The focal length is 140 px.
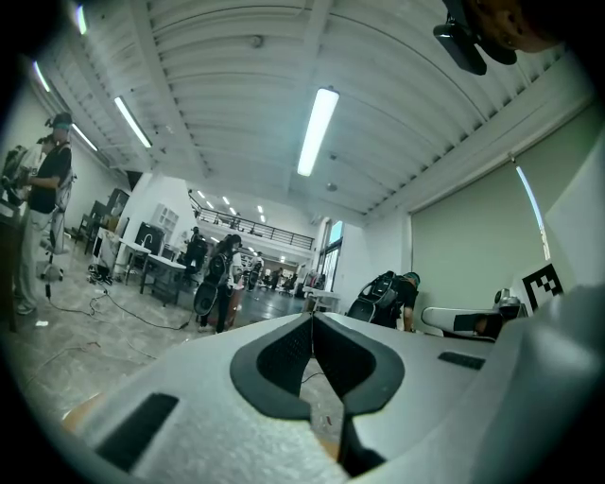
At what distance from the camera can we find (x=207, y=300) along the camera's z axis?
5.271 feet

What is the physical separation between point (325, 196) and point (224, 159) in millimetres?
2113

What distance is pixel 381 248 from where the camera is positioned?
2449 mm

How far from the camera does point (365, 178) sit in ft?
6.95

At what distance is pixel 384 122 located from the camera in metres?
1.20

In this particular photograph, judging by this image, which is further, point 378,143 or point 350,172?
point 350,172

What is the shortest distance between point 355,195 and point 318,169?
2.958 ft

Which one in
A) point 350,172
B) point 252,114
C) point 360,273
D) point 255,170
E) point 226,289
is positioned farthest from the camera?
point 360,273

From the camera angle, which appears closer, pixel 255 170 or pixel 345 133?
pixel 345 133

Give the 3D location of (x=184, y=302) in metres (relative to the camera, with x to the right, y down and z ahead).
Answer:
(-2.329, 1.135, 2.106)

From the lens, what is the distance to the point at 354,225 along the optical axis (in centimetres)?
318.1

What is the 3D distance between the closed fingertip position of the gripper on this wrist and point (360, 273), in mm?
3041

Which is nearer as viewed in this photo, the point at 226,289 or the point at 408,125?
the point at 408,125

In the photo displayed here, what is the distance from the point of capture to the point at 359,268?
9.754ft

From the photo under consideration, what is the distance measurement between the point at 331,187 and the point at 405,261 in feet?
5.12

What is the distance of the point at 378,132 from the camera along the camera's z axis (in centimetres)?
134.2

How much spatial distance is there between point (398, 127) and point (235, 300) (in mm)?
3305

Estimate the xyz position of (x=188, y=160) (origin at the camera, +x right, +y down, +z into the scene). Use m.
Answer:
(-2.419, -1.668, 2.175)

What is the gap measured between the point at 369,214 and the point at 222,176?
334.7 cm

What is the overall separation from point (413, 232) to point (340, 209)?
154.8 cm

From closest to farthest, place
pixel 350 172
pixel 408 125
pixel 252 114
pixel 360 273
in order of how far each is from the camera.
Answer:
pixel 408 125, pixel 252 114, pixel 350 172, pixel 360 273

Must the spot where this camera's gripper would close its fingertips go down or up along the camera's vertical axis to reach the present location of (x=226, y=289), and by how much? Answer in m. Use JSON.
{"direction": "down", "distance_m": 0.619}

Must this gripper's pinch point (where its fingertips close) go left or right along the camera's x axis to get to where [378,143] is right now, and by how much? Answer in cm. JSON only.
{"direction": "right", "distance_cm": 87.2}

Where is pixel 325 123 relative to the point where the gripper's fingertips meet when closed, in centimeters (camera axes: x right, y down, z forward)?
(15.9, -117.8, 101.1)

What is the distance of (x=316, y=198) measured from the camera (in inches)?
117.64

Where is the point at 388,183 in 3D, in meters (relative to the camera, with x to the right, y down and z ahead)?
(1.316, -0.962, 2.087)

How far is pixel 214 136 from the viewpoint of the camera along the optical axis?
1.75 m
